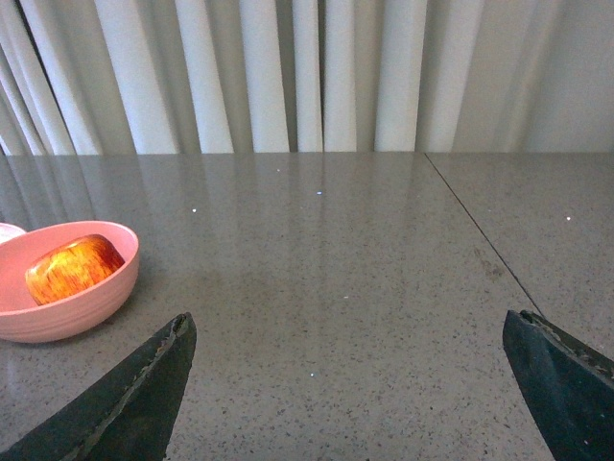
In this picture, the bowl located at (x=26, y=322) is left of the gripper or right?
Left for the bowl located at (x=26, y=322).
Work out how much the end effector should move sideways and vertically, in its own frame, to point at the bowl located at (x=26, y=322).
Move the gripper 19.3 cm to the left and 10.5 cm down.
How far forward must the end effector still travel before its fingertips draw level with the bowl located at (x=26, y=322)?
About 11.0 cm along the axis.
